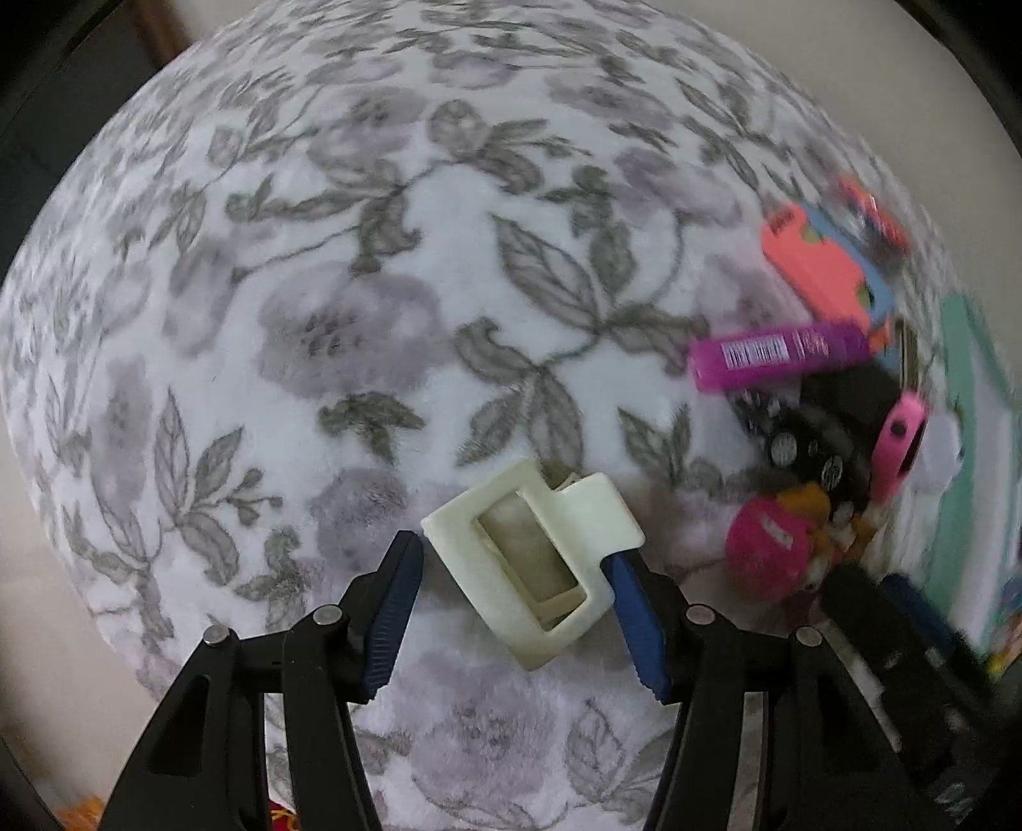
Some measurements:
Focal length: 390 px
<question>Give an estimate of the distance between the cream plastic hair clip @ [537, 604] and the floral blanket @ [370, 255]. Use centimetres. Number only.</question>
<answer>13.2</answer>
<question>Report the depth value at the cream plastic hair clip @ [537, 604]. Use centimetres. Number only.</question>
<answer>9.8</answer>
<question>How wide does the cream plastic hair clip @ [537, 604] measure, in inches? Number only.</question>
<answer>1.8</answer>
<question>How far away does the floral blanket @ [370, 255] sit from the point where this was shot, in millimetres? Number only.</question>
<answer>130</answer>
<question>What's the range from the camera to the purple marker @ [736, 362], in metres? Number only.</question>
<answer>0.121</answer>
